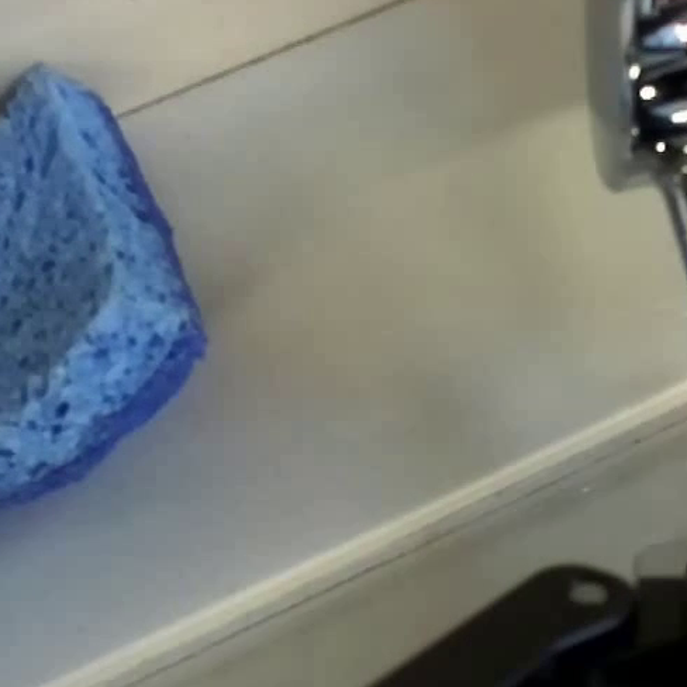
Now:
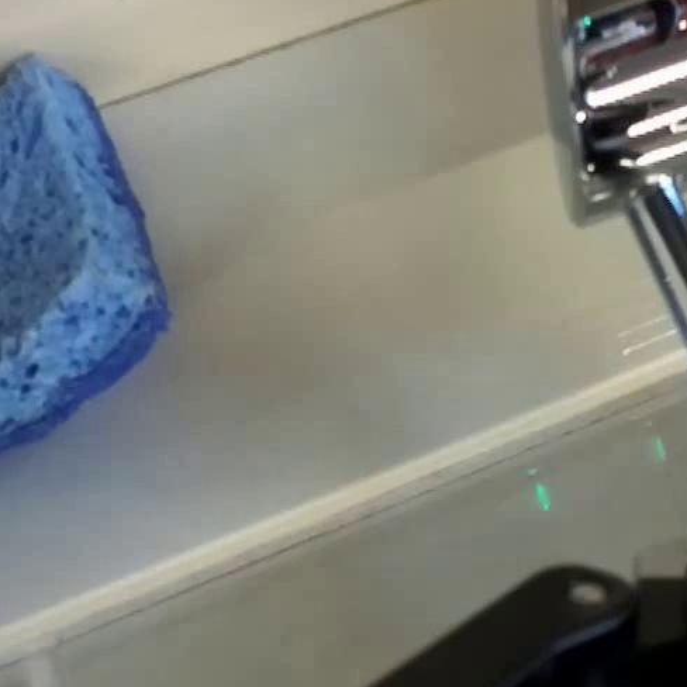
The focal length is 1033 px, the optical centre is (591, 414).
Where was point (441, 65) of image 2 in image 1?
[478, 50]
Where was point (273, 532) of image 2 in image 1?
[328, 565]
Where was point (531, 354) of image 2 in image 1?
[593, 358]
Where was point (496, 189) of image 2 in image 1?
[545, 181]
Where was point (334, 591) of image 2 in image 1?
[396, 625]
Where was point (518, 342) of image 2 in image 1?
[579, 347]
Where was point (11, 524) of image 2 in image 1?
[51, 570]
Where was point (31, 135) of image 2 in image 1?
[46, 152]
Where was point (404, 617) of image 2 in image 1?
hidden
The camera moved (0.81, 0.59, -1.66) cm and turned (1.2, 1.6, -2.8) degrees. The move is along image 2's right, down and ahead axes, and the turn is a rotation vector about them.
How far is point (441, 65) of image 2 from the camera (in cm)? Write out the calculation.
In image 1: (478, 50)
Lens distortion: small
Corrected for the turn = (478, 50) rotated by (-1.2, -1.6, 2.8) degrees = (467, 67)
Disparity in x = 467 − 441 = 26 px
Pixels from centre = 467 − 591 = -124 px
Depth = (focal length × move right − pixels from centre × move ahead) / disparity = (1033 × 0.81 − (-124) × (-1.66)) / 26 = (836.73 − 205.84) / 26 = 630.89 / 26 = 24.3 cm
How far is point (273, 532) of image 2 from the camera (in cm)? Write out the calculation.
In image 1: (328, 565)
Lens distortion: small
Corrected for the turn = (328, 565) rotated by (-1.2, -1.6, 2.8) degrees = (288, 575)
Disparity in y = 575 − 532 = 43 px
Pixels from centre = 575 − 414 = 161 px
Depth = (focal length × move down − pixels from centre × move ahead) / disparity = (1033 × 0.59 − 161 × (-1.66)) / 43 = (609.47 − (-267.26)) / 43 = 876.73 / 43 = 20.4 cm
